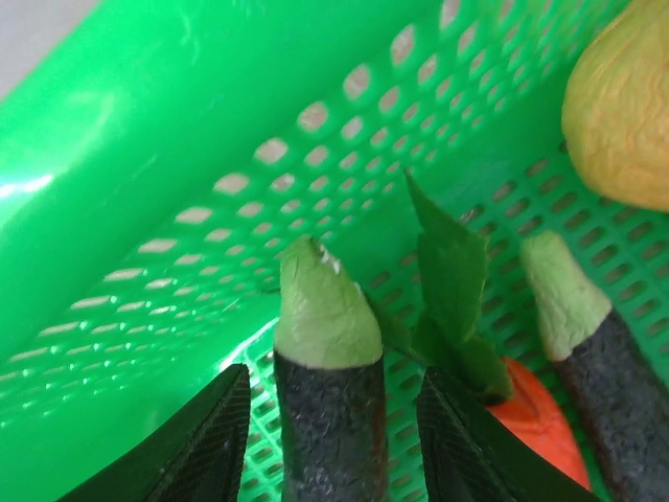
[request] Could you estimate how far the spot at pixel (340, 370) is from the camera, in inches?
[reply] Approx. 3.5in.
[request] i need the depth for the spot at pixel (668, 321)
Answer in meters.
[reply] Approx. 0.123m.
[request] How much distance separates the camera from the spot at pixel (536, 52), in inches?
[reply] Approx. 3.5in.
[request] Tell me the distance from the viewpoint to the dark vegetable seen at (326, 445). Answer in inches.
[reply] Approx. 3.6in.
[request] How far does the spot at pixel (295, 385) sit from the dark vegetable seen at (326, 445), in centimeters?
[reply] Approx. 1.6cm.
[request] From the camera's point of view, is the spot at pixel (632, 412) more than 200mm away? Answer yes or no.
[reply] No.
